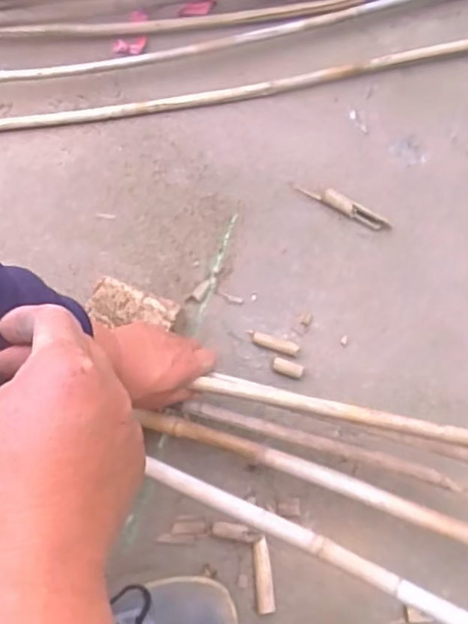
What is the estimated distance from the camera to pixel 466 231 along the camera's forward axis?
31.01 inches

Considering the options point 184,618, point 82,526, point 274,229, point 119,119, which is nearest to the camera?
point 82,526

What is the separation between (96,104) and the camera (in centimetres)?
90.5

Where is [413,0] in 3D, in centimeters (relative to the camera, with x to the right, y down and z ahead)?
(27.2, -47.2, 89.5)

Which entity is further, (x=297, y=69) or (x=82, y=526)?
(x=297, y=69)

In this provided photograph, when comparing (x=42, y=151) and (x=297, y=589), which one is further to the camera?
(x=42, y=151)

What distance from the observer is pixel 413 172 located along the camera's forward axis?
0.820 m

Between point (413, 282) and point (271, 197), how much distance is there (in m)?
0.227

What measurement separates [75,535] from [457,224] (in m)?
0.696

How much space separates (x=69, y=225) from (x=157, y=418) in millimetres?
329

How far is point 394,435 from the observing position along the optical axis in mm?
584

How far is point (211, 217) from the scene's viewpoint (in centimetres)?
82.6

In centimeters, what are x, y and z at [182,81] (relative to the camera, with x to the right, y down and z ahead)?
(-7.7, -34.3, 88.4)

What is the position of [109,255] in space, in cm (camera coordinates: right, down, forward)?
(-17.0, -7.7, 81.7)

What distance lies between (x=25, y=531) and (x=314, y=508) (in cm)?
51.7

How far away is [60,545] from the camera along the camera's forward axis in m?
0.226

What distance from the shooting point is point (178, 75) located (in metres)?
0.891

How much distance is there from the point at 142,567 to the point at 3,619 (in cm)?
51.0

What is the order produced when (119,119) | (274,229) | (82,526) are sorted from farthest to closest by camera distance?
1. (119,119)
2. (274,229)
3. (82,526)

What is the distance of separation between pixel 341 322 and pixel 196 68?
0.442m

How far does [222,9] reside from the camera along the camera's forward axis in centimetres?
94.9

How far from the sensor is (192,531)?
0.679 m
